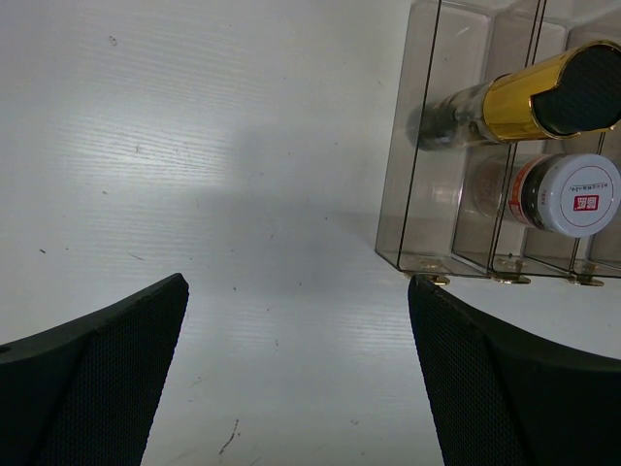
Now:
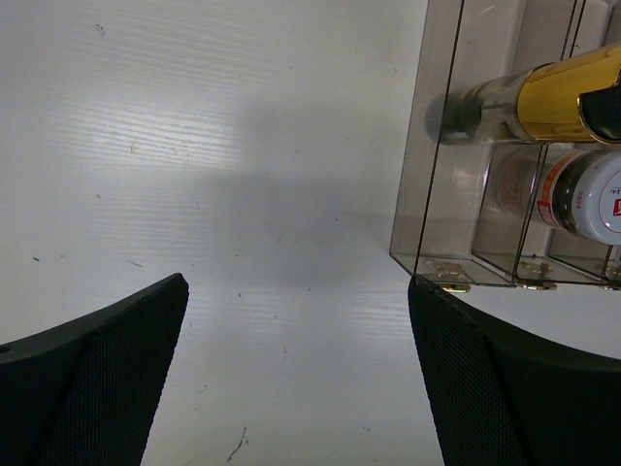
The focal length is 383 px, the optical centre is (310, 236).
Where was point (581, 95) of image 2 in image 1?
[531, 97]
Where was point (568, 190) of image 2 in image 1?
[533, 190]
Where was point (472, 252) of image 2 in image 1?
[452, 251]
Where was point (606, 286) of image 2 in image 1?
[576, 281]
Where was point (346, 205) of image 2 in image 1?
[335, 205]
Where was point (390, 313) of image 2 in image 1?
[377, 308]
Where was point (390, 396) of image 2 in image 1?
[377, 390]
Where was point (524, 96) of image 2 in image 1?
[488, 102]
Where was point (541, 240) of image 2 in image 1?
[516, 240]
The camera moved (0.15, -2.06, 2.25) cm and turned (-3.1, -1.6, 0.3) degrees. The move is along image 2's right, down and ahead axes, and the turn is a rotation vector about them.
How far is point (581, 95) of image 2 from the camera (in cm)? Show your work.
Match in image 1: (531, 97)
Lens distortion: small
Without the rotation = (531, 97) rotated by (3.1, 1.6, -0.3) degrees = (550, 69)
Disparity in x = 550 − 581 = -31 px
Pixels from centre = 550 − 310 = 240 px
Depth = (focal length × move right − pixels from centre × move ahead) / disparity = (383 × 0.15 − 240 × 2.25) / (-31) = (57.45 − 540) / (-31) = -482.55 / (-31) = 15.6 cm
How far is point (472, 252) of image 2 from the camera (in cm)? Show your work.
Match in image 1: (452, 251)
Lens distortion: small
Without the rotation = (452, 251) rotated by (3.1, 1.6, -0.3) degrees = (464, 230)
Disparity in y = 230 − 252 = -22 px
Pixels from centre = 230 − 236 = -6 px
Depth = (focal length × move down − pixels from centre × move ahead) / disparity = (383 × (-2.06) − (-6) × 2.25) / (-22) = (-788.98 − (-13.5)) / (-22) = -775.48 / (-22) = 35.2 cm
